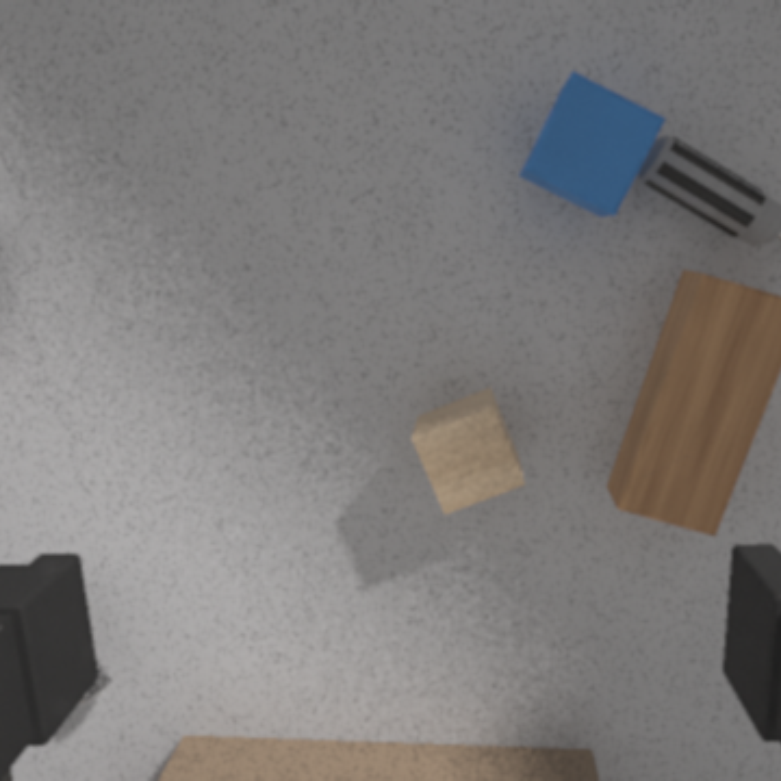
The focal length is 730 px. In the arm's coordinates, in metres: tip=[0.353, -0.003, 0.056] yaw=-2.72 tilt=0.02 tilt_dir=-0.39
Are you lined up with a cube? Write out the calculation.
Cube: at (467, 452)
Spot straight below the gripper: (434, 436)
Gap right in the picture ~ 0.010 m
Gap up in the picture ~ -0.005 m
Picture right, in the arm's axes = (cos(yaw), sin(yaw)) = (cos(-2.72), sin(-2.72)) = (-0.912, -0.409)
Picture up, in the arm's axes = (-sin(yaw), cos(yaw)) = (0.409, -0.912)
Move = gap right * picture right + gap up * picture up = 0.010 * (-0.912, -0.409) + (-0.005) * (0.409, -0.912) = (-0.011, 0.000) m
Goal = tip + move = (0.353, -0.003) + (-0.011, 0.000) = (0.342, -0.003) m
Distance to move = sqrt((-0.011)**2 + 0.000**2) = 0.011 m
Lined up (within 0.02 m)? 0.011 < 0.02, so yes
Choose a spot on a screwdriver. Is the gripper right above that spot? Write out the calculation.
Screwdriver: at (732, 205)
Spot straight below the gripper: (434, 436)
Gap right in the picture ~ 0.088 m
Gap up in the picture ~ 0.065 m
Picture right, in the arm's axes = (cos(yaw), sin(yaw)) = (cos(-2.72), sin(-2.72)) = (-0.912, -0.409)
Picture up, in the arm's axes = (-sin(yaw), cos(yaw)) = (0.409, -0.912)
Move = gap right * picture right + gap up * picture up = 0.088 * (-0.912, -0.409) + 0.065 * (0.409, -0.912) = (-0.054, -0.095) m
Goal = tip + move = (0.353, -0.003) + (-0.054, -0.095) = (0.299, -0.098) m
Distance to move = sqrt((-0.054)**2 + (-0.095)**2) = 0.109 m
Lined up (within 0.02 m)? 0.109 >= 0.02, so no
